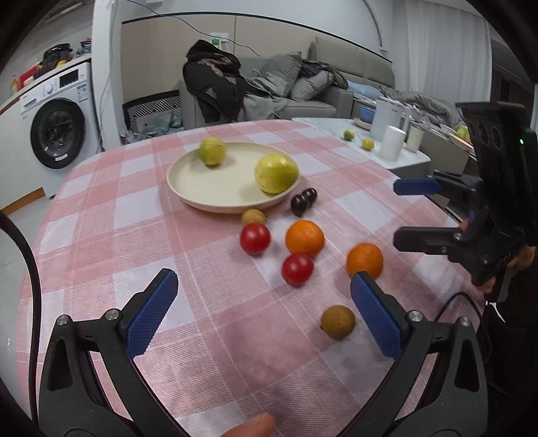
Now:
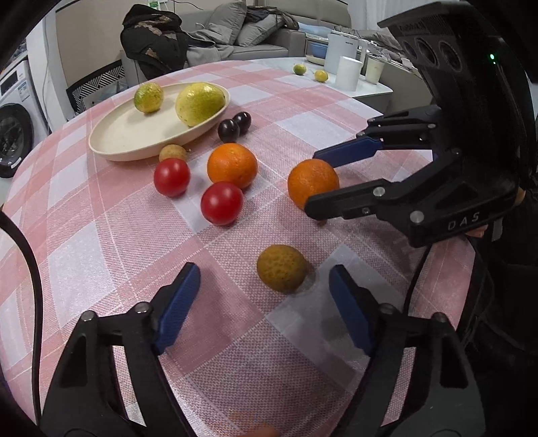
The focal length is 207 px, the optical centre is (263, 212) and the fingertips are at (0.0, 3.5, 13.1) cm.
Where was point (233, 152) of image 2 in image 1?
[309, 229]
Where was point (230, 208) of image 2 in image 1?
[304, 274]
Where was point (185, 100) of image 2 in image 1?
[266, 169]
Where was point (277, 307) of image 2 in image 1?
[329, 349]
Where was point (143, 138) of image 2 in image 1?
[221, 193]
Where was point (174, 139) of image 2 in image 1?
[257, 205]
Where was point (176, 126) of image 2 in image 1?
[251, 188]
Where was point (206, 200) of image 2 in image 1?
[287, 266]
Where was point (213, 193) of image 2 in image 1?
[293, 261]
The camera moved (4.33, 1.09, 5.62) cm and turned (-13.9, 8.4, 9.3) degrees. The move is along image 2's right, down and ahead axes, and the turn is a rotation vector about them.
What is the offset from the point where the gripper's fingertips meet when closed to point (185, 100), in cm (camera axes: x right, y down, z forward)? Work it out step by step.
Match in image 1: (266, 169)
Lens distortion: too large to triangulate
Depth ≈ 21.2 cm
Right of the camera ≈ -9.5 cm
Down from the camera ≈ -13.6 cm
From the fingertips = (right, down, depth) − fingertips = (-9.5, -13.6, 21.2) − (0.0, 3.5, 13.1) = (-9.5, -17.1, 8.1) cm
Would closing now pinch that exact spot? no
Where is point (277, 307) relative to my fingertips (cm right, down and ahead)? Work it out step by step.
Match in image 1: (329, 349)
Lens distortion: too large to triangulate
Depth ≈ 13.2 cm
Right of the camera ≈ 1.0 cm
Down from the camera ≈ 6.6 cm
From the fingertips = (right, down, depth) − fingertips = (1.0, 6.6, 13.2) − (0.0, 3.5, 13.1) = (1.0, 3.1, 0.1) cm
Would closing now pinch that exact spot? no
